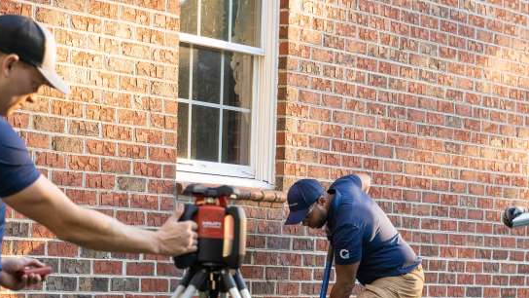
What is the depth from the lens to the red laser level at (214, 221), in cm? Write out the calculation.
Opposite edges: (210, 185), (210, 268)
True size parallel to the image plane ≈ 30.9 cm
Size in pixels = 268 - 185 = 83 px
Focal length ≈ 1230 px
Depth = focal length * true size / size in pixels = 1230 * 30.9 / 83 = 457.9 cm
